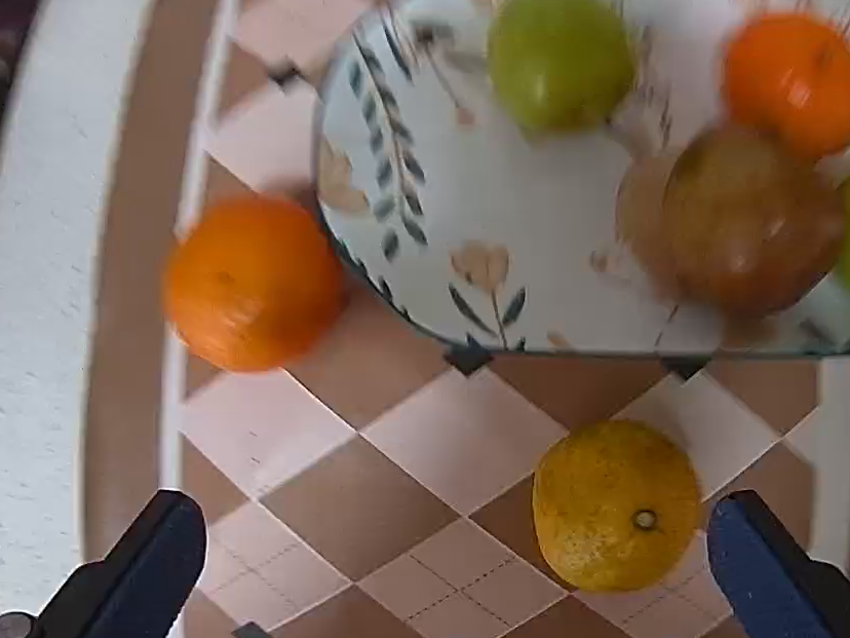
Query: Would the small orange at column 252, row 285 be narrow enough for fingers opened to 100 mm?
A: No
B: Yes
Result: B
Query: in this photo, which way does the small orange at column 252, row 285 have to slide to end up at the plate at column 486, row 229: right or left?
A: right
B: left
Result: A
